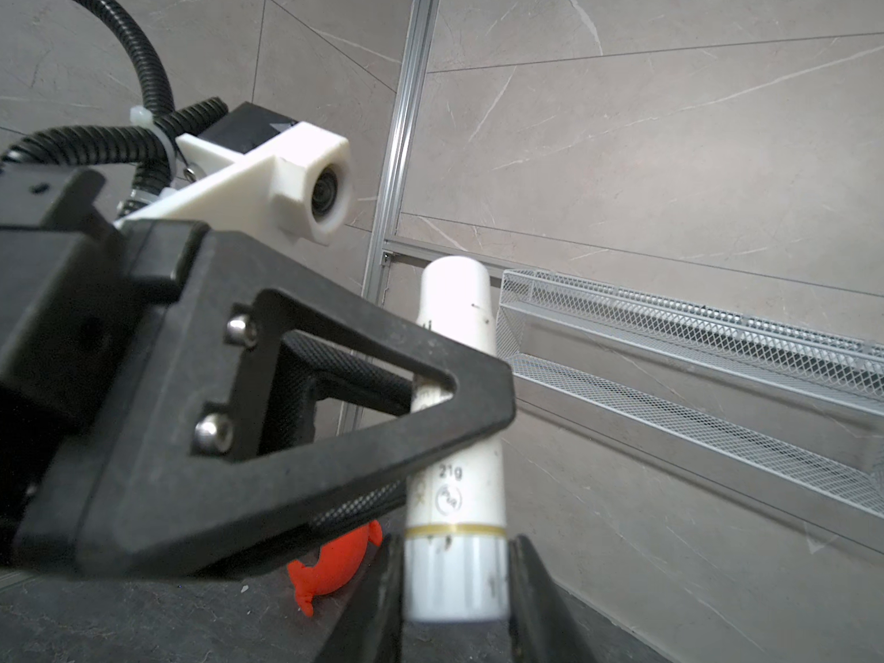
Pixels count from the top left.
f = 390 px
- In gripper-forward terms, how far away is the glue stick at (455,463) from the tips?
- 0.6cm ahead.
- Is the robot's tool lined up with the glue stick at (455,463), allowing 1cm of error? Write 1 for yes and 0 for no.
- 0
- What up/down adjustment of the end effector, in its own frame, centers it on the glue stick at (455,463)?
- Shift 2.1cm up.
